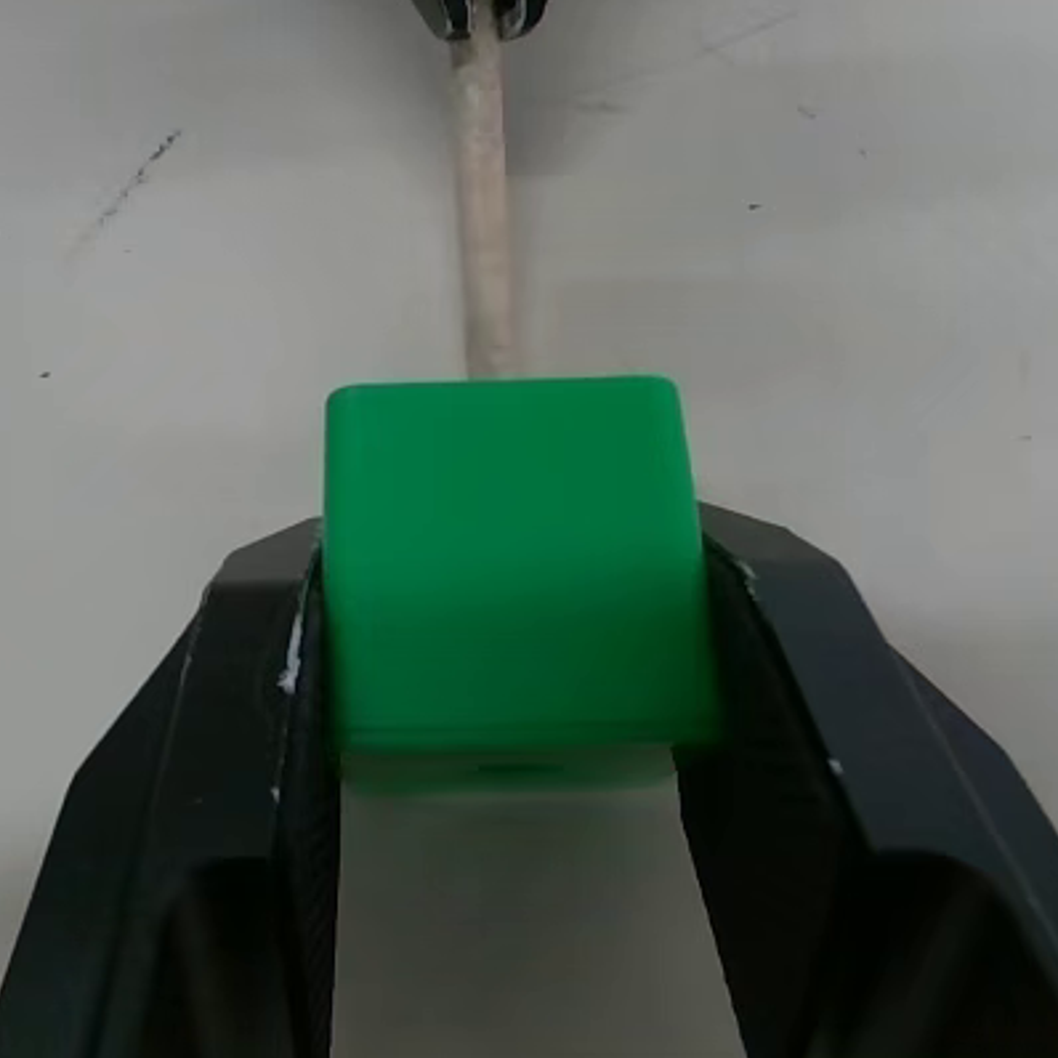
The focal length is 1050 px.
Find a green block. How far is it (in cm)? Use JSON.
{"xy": [514, 572], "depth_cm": 7.5}
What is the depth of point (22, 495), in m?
0.109
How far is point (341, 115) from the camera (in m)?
0.126
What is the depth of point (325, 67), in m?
0.130
